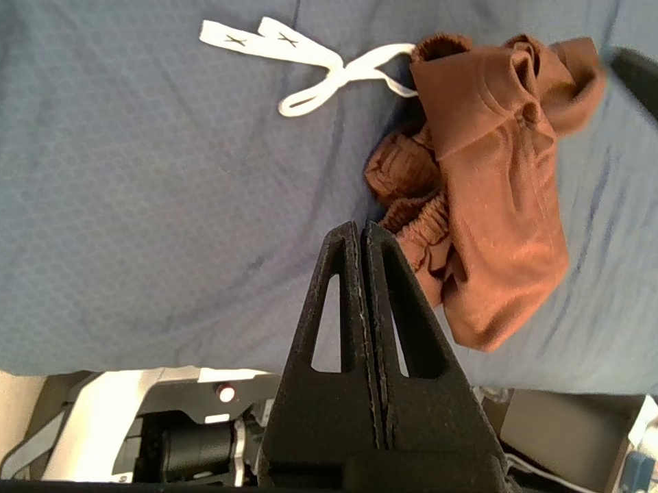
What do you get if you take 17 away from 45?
28

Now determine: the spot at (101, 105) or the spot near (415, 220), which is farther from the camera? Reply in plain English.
Farther: the spot near (415, 220)

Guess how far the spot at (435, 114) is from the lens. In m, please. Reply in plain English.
That's 0.313 m.

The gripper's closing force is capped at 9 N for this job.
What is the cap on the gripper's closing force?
9 N

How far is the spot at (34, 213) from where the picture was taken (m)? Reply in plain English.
Somewhere near 0.236 m.

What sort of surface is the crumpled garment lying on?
It is lying on a surface covered with blue-grey, slightly wrinkled fabric.

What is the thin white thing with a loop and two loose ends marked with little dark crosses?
A tied cord or drawstring

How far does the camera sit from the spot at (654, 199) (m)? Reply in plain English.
Somewhere near 0.711 m.

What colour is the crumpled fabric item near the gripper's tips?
It is a rusty reddish-brown.

